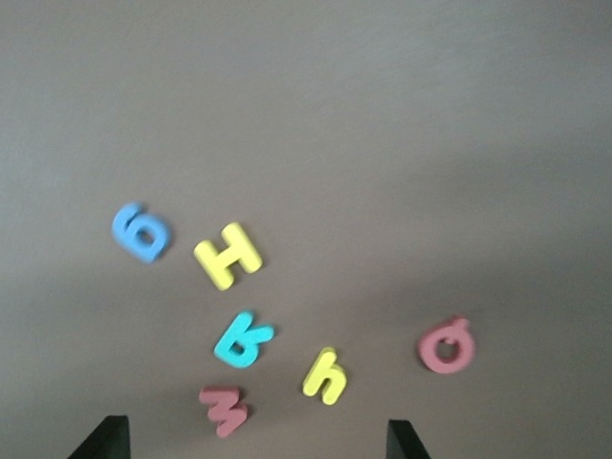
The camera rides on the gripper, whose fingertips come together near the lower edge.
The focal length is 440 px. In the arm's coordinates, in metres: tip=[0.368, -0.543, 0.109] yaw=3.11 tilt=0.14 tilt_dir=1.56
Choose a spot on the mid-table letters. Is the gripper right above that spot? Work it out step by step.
Mid-table letters: at (237, 340)
Spot straight below the gripper: (269, 334)
Gap right in the image ≈ -0.020 m
Gap up in the image ≈ -0.003 m
Image right, in the arm's axes = (cos(yaw), sin(yaw)) = (cos(3.11), sin(3.11)) = (-1.000, 0.032)
Image up, in the arm's axes = (-sin(yaw), cos(yaw)) = (-0.032, -1.000)
Move = gap right * image right + gap up * image up = -0.020 * (-1.000, 0.032) + (-0.003) * (-0.032, -1.000) = (0.020, 0.002) m
Target = tip + move = (0.368, -0.543) + (0.020, 0.002) = (0.388, -0.541) m
Length of the move = sqrt(0.020^2 + 0.002^2) = 0.02010 m
Lined up (within 0.02 m)? 0.02010 >= 0.02, so no
